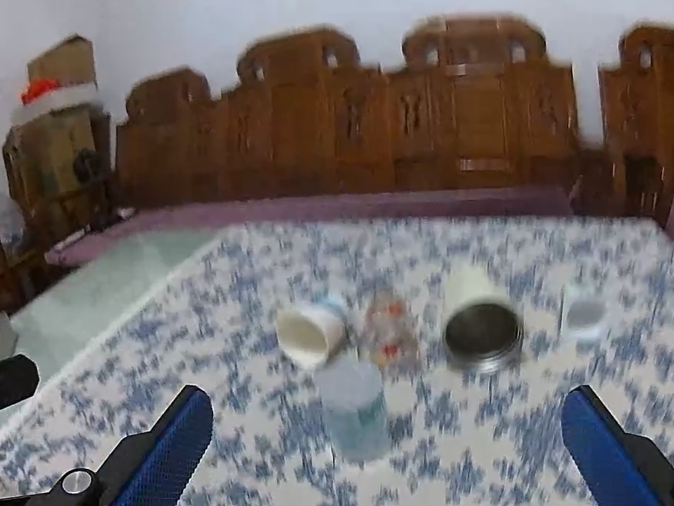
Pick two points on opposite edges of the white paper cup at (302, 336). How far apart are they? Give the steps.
Real span: about 8.6 cm
Edges: (278, 341), (346, 329)
Span in the image = sqrt((346 - 278)^2 + (341 - 329)^2) = 69 px
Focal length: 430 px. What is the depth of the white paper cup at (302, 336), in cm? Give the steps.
Depth = focal length * real span / span in the image = 430 * 8.6 / 69 = 53.6 cm
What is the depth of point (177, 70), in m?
1.69
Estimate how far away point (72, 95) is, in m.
1.61
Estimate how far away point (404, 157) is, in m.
1.55
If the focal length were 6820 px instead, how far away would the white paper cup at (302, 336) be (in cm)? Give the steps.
Depth = focal length * real span / span in the image = 6820 * 8.6 / 69 = 850.0 cm
